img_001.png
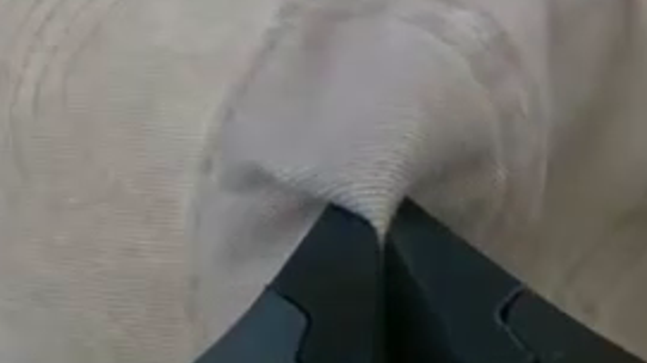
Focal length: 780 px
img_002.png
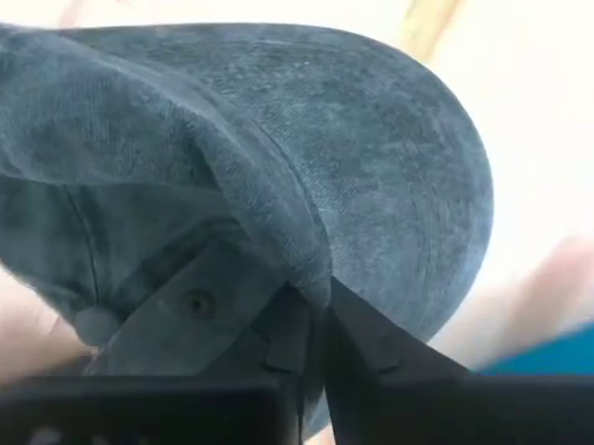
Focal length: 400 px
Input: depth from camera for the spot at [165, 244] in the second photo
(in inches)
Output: 5.1
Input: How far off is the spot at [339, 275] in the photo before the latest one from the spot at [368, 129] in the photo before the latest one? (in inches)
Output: 1.2
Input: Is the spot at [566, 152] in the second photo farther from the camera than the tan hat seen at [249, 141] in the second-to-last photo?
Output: yes
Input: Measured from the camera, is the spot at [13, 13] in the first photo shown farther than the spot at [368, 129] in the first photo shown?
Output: yes
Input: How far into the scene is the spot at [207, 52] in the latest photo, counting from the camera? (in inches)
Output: 5.2
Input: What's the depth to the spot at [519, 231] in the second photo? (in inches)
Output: 8.5
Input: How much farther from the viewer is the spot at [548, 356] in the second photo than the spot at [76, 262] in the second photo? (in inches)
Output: 3.1
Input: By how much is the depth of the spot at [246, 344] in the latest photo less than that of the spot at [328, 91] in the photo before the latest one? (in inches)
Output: 1.9
